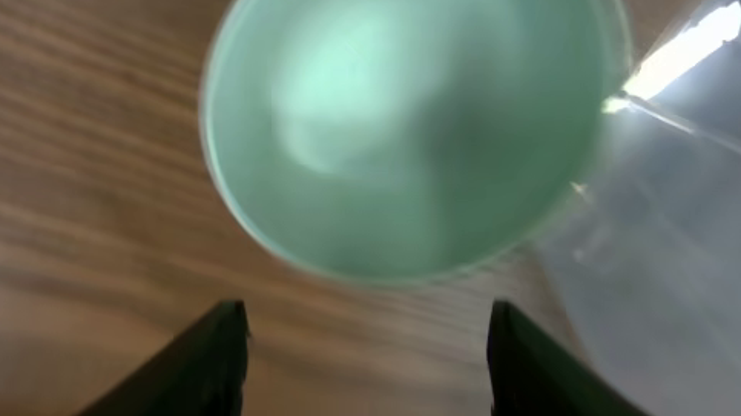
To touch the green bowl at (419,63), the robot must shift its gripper 18 mm to the right, 19 mm up and 106 mm forward.
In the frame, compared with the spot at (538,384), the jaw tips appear higher.
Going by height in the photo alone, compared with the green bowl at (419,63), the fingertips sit lower.
